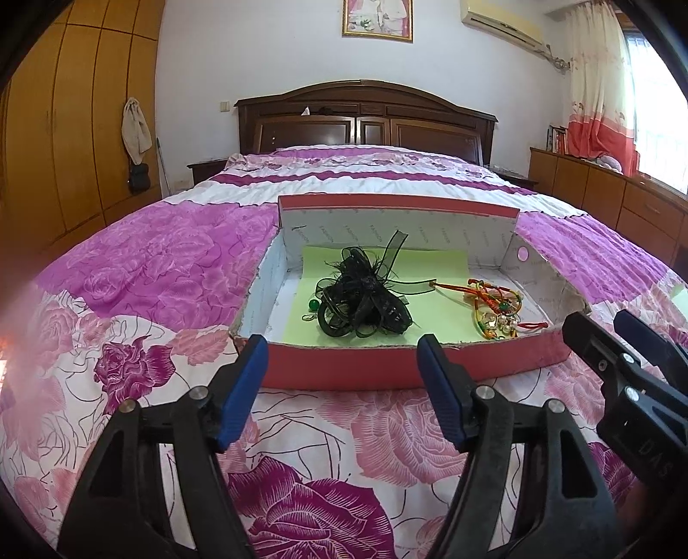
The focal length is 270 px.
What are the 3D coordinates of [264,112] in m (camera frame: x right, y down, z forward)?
(-0.572, -1.227, 1.671)

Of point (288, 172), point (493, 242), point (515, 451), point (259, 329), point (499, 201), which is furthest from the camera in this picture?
point (288, 172)

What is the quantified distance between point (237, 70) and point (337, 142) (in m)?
1.051

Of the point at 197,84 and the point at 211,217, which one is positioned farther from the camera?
the point at 197,84

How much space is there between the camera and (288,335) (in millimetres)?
205

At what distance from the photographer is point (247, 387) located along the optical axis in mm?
80

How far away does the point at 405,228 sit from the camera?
0.270 meters

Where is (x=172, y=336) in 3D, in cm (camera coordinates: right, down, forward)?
(-14.6, 5.4, 19.3)

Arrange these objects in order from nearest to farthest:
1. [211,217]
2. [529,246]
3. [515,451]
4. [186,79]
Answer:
[515,451] → [529,246] → [211,217] → [186,79]

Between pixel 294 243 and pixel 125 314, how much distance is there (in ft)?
0.669

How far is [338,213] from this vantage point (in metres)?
0.260

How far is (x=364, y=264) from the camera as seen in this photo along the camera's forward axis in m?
0.204

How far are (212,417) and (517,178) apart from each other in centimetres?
220.8

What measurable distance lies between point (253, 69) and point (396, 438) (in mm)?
2289

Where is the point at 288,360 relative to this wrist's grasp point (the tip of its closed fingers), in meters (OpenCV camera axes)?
(-0.028, 0.013, 0.009)

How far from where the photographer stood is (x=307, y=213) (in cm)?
26.0

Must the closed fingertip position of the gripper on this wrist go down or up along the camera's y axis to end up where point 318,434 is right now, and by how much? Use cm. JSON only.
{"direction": "down", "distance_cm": 5.7}

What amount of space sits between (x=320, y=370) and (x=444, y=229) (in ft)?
0.672

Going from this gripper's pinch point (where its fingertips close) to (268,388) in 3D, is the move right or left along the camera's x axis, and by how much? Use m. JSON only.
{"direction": "left", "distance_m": 0.047}

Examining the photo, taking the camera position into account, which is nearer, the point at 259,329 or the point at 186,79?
the point at 259,329

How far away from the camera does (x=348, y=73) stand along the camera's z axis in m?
1.554

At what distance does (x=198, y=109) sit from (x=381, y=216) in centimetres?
225.4

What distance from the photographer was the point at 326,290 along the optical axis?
0.640ft

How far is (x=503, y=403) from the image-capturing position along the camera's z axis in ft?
0.198

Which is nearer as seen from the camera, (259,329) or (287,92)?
(259,329)

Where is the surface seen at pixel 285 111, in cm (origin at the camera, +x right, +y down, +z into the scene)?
(-40.7, -122.0, 167.3)

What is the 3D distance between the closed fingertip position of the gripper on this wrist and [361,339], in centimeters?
7.3
